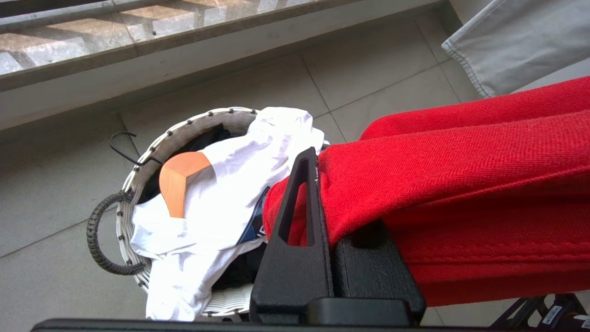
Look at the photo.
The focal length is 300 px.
- Where in the image can you see the tiled floor? (Use missing if it's out of view.)
- x=56, y=194
- How far from the camera would you say the spot at x=148, y=124 is?
- Approximately 31in.
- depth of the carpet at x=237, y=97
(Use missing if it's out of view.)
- missing
